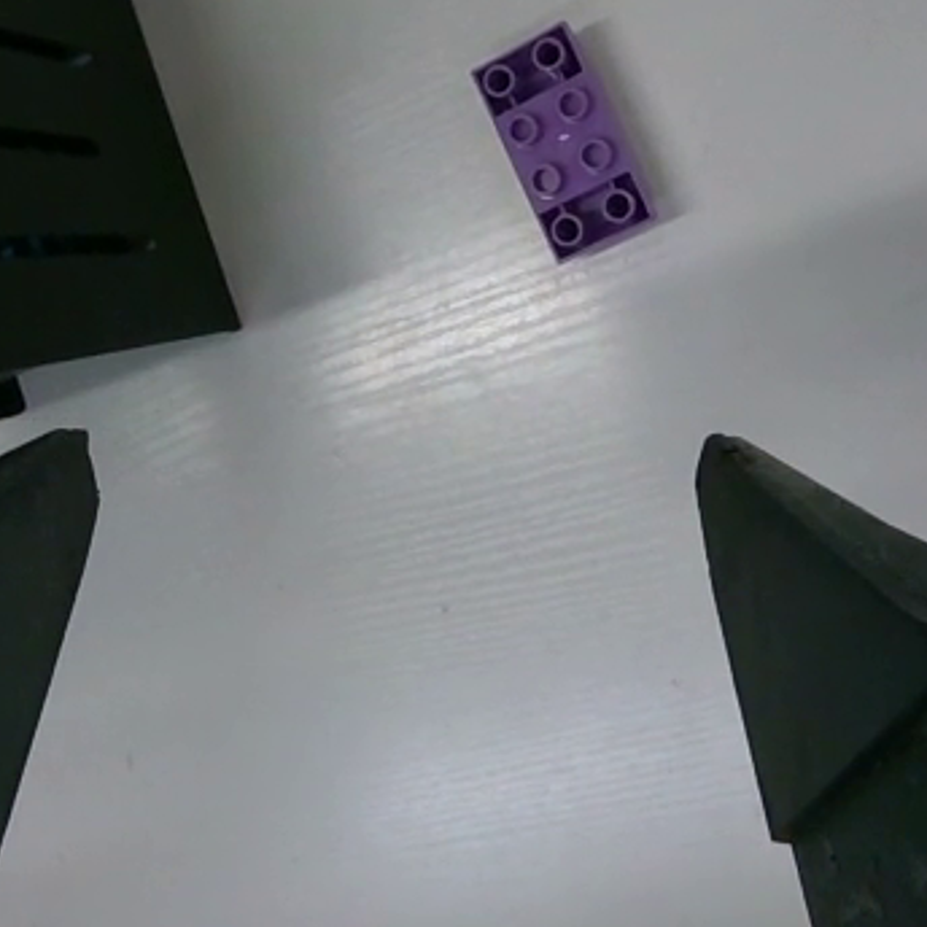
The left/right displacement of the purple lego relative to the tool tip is 4.0 cm right.
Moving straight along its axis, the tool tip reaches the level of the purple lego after 16.1 cm.
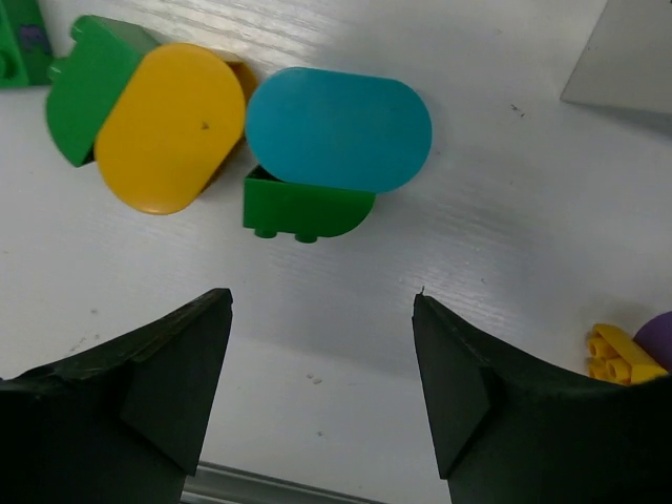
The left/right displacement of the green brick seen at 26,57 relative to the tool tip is 10.5 cm left.
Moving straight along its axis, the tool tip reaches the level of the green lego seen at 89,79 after 4.7 cm.
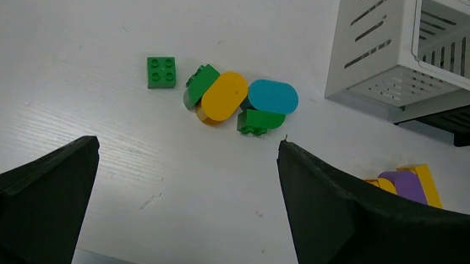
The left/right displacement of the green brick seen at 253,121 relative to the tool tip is 6.5 cm right.
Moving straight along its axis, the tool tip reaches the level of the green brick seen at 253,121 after 14.6 cm.
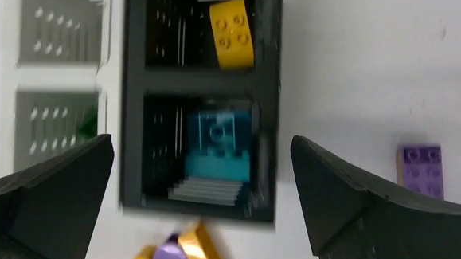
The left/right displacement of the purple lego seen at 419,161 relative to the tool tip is 19.0 cm right.
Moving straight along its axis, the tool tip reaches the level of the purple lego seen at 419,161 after 5.9 cm.
